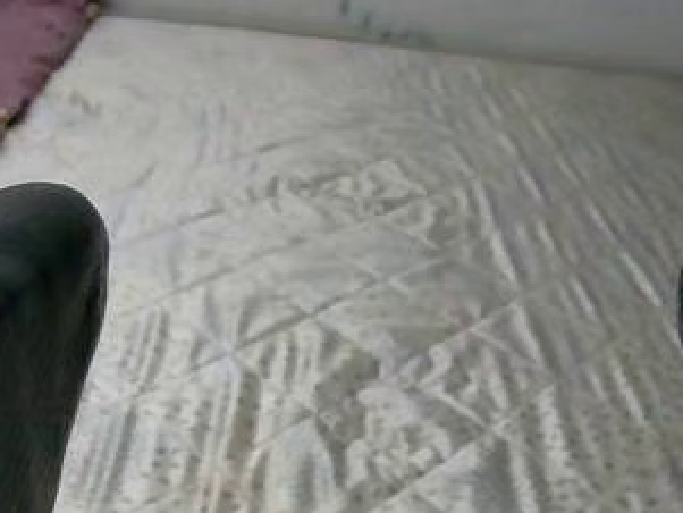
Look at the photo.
- nearer of pixel (x=563, y=382) and pixel (x=520, y=135): pixel (x=563, y=382)
- range to pixel (x=502, y=78): 135.6 cm
- range delta pixel (x=427, y=166) minus pixel (x=198, y=314): 29.8 cm
- pixel (x=255, y=259) depth (from camera): 85.5 cm
- pixel (x=563, y=382)–pixel (x=427, y=166) distance: 38.4 cm
